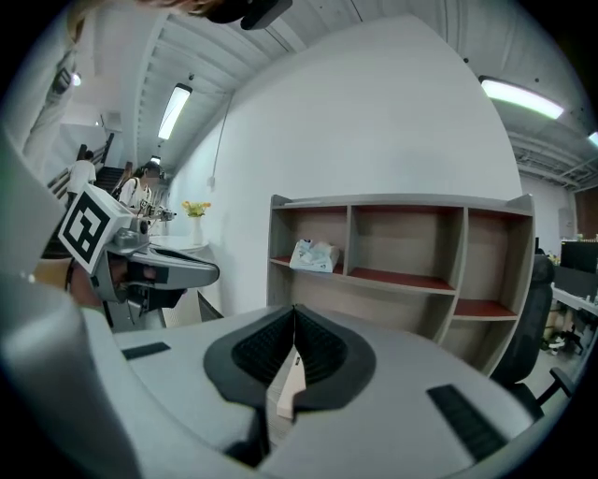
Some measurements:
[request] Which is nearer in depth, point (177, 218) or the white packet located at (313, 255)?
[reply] the white packet located at (313, 255)
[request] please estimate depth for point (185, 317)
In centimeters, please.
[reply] ~77.6 cm
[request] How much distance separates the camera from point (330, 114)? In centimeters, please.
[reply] ~54.0 cm
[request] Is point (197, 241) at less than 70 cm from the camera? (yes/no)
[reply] no
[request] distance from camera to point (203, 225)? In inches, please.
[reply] ~52.8 in
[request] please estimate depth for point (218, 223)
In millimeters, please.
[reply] ~1125 mm
